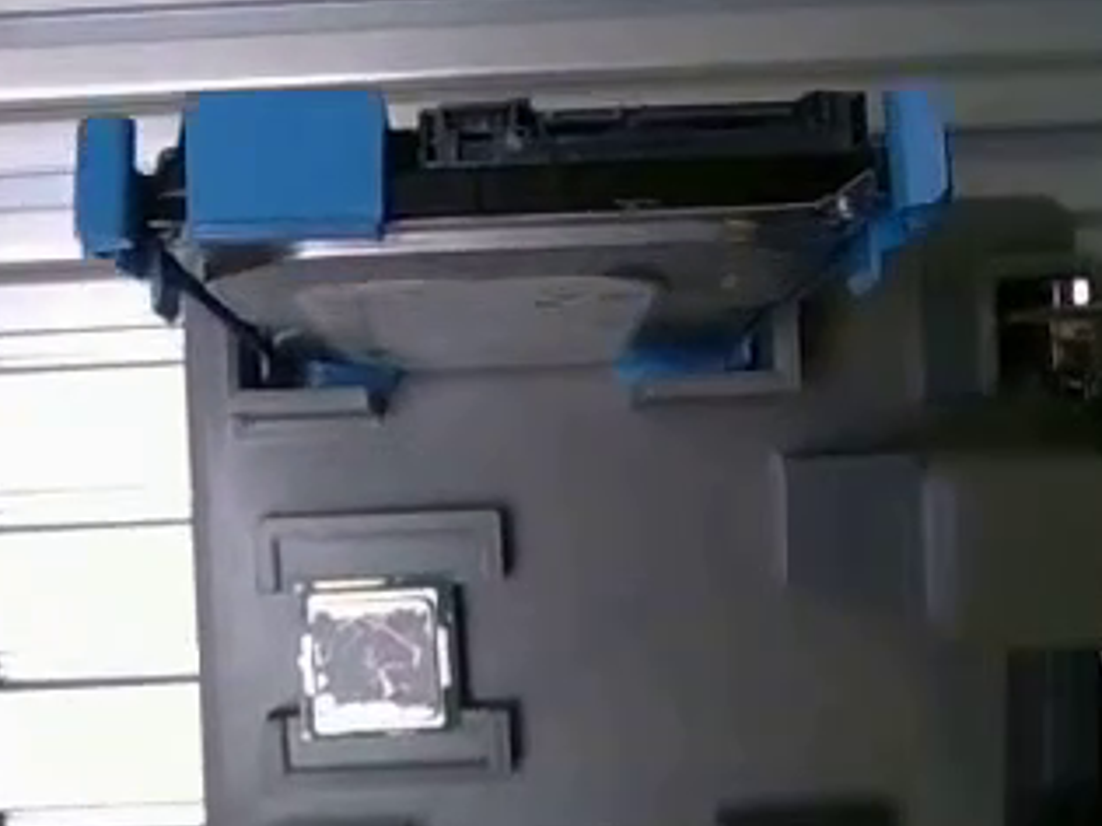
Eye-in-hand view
For the blue bracket to come early in a sideways sweep across the picture, which side should the sweep start on, right or left? -> Left.
Would the test x < width / 2 evaluate to true for the square chip seen at (x=376, y=659)? -> Yes.
If the photo were mistakenly rotated 180 degrees and then flipped top-to-bottom, which side of centre would the square chip seen at (x=376, y=659) be on, left or right? -> Right.
If a level laser beam moves downward across the image from its top, which of the square chip seen at (x=376, y=659) or the blue bracket does it cross first? -> The blue bracket.
With x increasing rightward, is the step dx from the image centre to the blue bracket positive? -> No.
